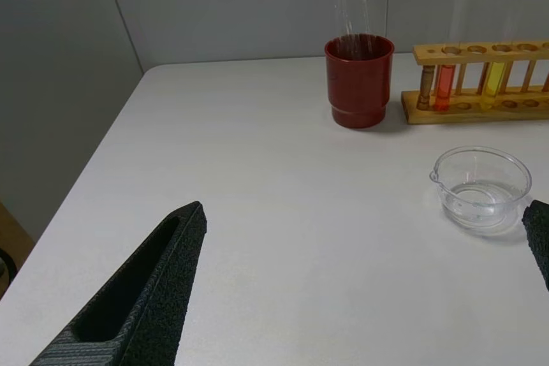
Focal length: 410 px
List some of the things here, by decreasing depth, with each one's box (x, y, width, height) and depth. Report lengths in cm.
1. red test tube: [434, 65, 21, 46], 51.3 cm
2. yellow test tube: [479, 62, 27, 48], 50.5 cm
3. dark red cup: [325, 34, 69, 94], 45.8 cm
4. clear glass dish: [430, 146, 102, 88], 41.4 cm

